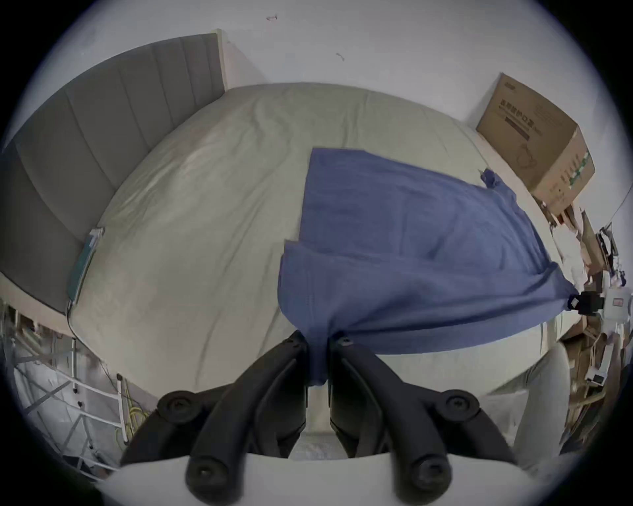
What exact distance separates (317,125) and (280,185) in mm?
238

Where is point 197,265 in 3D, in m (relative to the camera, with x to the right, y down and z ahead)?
(-0.145, 0.014, 0.199)

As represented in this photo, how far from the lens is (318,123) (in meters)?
0.386

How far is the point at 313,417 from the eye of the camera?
13.5 cm

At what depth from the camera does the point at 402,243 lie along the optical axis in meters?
0.216

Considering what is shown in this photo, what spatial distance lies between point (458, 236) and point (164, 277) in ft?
1.340

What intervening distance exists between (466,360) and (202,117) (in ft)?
2.832

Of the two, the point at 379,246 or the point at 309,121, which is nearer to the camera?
the point at 379,246

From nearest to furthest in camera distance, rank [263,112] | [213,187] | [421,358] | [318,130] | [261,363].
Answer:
1. [261,363]
2. [421,358]
3. [213,187]
4. [318,130]
5. [263,112]

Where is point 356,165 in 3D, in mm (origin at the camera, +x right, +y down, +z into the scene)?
(68, -153, 296)

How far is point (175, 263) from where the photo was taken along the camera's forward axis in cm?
19.8

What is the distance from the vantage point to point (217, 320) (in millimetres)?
172

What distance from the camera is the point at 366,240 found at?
0.219m

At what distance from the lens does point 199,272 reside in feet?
0.641

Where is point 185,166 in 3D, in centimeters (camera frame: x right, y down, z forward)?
(-26.4, -17.6, 29.2)

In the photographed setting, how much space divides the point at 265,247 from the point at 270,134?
286mm

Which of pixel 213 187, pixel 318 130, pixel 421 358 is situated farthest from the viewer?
pixel 318 130

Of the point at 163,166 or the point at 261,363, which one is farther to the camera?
the point at 163,166

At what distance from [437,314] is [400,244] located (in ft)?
0.313

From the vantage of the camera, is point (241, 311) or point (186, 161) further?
point (186, 161)

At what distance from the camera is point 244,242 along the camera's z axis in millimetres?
217

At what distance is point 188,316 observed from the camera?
170 millimetres

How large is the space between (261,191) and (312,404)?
10.80 inches
